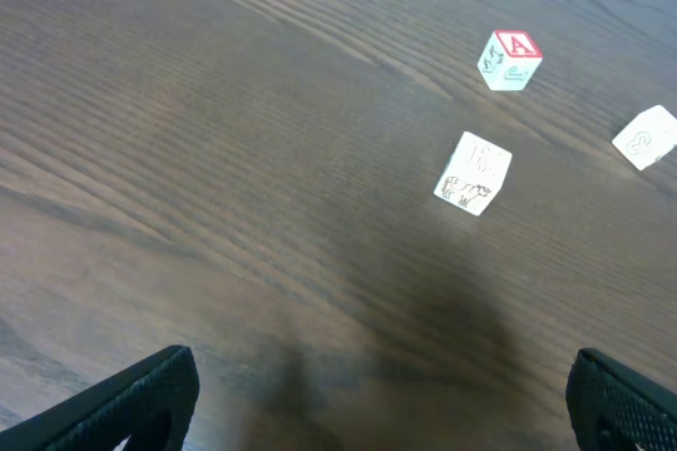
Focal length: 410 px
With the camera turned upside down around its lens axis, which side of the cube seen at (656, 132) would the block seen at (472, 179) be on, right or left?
Right.

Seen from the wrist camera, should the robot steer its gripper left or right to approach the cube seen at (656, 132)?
Right.

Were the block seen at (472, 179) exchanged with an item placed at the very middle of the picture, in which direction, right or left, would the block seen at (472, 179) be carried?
Left.

